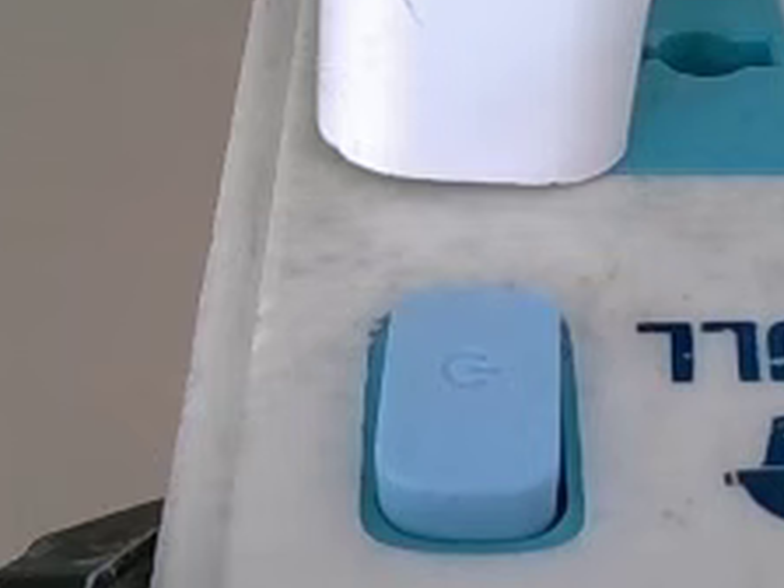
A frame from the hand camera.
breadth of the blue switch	1.2 centimeters
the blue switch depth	8.1 centimeters
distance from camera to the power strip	8.1 centimeters
